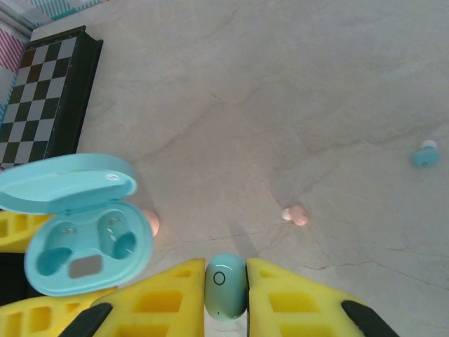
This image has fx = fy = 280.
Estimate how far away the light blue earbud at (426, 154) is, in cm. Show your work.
True size: about 2.5 cm
Edge pixels: (426, 140), (426, 166)
Size in pixels = 166 - 140 = 26 px
Depth = focal length * true size / size in pixels = 280 * 2.5 / 26 = 26.9 cm
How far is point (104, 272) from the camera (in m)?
0.122
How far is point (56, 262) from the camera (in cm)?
13.1
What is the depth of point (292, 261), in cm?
28.9
